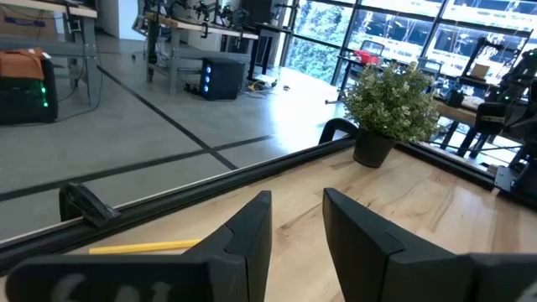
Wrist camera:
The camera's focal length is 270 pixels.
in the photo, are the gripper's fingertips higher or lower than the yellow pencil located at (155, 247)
In the photo, the gripper's fingertips appear higher than the yellow pencil located at (155, 247).

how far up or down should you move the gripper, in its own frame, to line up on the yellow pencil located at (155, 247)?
Move the gripper 13.2 cm down.

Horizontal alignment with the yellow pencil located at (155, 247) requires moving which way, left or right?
I'm going with left.

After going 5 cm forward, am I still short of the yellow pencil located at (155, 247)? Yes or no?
yes

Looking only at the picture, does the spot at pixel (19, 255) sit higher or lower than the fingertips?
In the picture, the spot at pixel (19, 255) appears lower than the fingertips.

